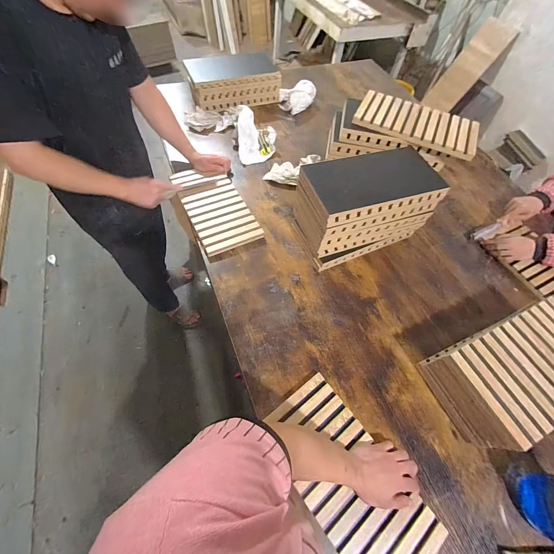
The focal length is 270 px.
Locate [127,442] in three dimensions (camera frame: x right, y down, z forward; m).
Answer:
(-0.744, 0.821, 1.338)

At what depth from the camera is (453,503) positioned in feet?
1.797

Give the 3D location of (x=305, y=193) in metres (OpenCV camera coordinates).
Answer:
(0.078, -0.228, 0.734)

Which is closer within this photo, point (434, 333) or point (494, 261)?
point (434, 333)

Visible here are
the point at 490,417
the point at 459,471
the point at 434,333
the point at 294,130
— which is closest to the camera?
the point at 490,417

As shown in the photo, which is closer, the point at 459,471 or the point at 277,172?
the point at 459,471

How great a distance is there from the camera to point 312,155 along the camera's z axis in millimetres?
1050

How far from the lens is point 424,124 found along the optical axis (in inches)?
32.85

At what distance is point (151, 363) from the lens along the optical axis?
1510 mm

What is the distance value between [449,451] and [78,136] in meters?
1.187

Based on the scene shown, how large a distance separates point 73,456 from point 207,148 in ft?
5.066

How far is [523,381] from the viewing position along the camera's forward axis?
0.536 metres

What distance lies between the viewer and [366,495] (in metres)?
0.494

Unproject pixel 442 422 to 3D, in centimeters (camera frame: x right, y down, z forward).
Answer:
(38.3, 33.7, 62.6)

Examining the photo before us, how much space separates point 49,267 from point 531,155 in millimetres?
3469

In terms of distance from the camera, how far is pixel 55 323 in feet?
5.355

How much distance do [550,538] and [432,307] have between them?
1.631ft

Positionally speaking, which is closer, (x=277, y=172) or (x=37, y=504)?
(x=277, y=172)

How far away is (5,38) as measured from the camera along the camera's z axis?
0.546m

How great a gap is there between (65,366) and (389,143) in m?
1.889

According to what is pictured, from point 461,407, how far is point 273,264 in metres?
0.566

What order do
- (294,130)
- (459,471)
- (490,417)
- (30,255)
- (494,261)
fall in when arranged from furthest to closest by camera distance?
1. (30,255)
2. (294,130)
3. (494,261)
4. (459,471)
5. (490,417)

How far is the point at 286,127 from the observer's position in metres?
1.151
